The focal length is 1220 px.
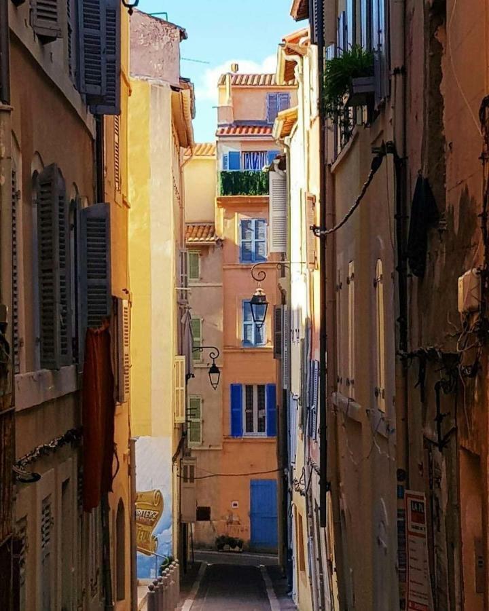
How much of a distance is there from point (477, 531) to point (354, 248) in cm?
709

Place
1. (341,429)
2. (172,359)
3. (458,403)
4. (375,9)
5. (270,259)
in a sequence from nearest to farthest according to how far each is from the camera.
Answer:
(458,403), (375,9), (341,429), (172,359), (270,259)

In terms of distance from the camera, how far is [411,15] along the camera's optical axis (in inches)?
397

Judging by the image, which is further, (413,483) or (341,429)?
(341,429)

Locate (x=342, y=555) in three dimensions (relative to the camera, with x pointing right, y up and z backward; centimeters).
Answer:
(129, -330, -1608)

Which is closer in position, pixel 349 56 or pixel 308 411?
pixel 349 56

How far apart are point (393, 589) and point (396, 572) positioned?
1.13 ft

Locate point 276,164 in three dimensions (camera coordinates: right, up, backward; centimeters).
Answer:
(83, 371, -3212)

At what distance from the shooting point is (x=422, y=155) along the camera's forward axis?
9.29 metres

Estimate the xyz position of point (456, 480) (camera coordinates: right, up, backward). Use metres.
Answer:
(1.39, -1.15, -8.03)

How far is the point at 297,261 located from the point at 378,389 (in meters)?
14.2

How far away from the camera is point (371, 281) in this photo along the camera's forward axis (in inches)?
516

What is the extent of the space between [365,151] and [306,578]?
42.6 ft

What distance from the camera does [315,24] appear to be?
1841cm

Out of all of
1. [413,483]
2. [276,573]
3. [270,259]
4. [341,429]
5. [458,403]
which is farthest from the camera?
[270,259]

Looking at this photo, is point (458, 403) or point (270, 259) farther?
point (270, 259)

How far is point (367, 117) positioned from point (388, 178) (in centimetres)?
167

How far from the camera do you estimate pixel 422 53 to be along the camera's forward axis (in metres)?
9.45

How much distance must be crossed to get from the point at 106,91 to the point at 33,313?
413cm

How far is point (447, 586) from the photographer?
850cm

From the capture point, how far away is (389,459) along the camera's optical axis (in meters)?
11.6

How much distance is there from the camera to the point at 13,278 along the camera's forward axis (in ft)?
32.5

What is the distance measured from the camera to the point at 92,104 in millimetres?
14781
